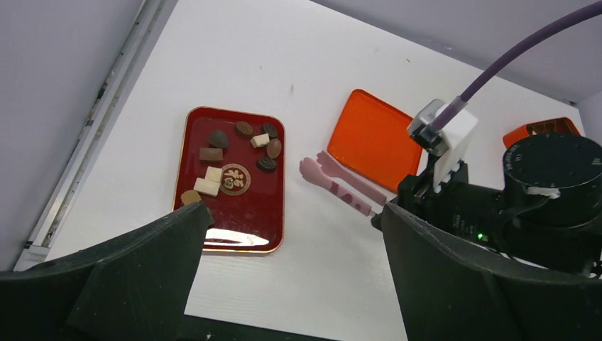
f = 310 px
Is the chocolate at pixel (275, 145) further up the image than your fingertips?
Yes.
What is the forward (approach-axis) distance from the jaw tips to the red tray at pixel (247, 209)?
7.3in in the pointing direction.
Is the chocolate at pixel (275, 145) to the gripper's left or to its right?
The answer is left.
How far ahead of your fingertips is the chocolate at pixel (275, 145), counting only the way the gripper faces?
The chocolate at pixel (275, 145) is 11.4in ahead.
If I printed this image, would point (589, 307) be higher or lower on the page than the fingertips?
Point (589, 307) is lower in the image.
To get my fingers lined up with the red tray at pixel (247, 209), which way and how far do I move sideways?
Probably 3.6in left.
